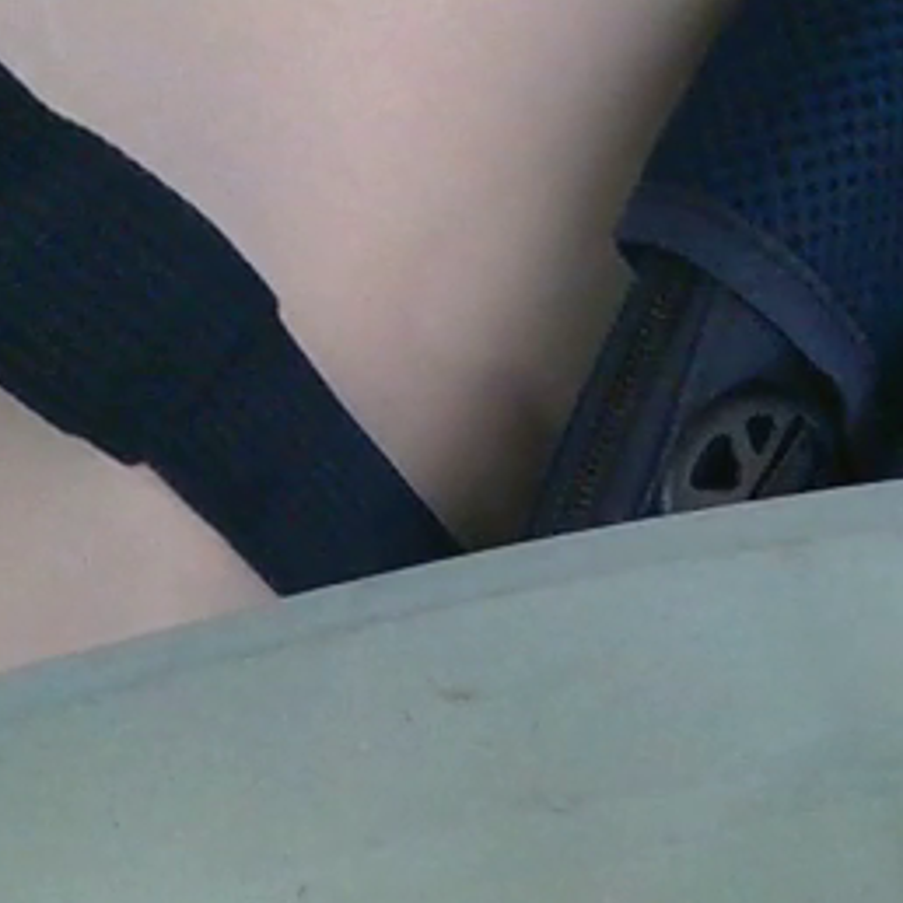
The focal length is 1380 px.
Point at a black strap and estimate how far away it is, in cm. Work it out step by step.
Position in the image: (64, 295)
Edges: (29, 408), (187, 203)
Size in the image = √((187 - 29)² + (408 - 203)²) = 259 px
Real size ≈ 2.9 cm
Distance = focal length × real size / size in the image = 1380 × 2.9 / 259 = 15.5 cm
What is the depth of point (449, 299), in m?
0.193
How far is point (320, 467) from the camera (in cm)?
18.0
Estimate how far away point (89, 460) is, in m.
0.165
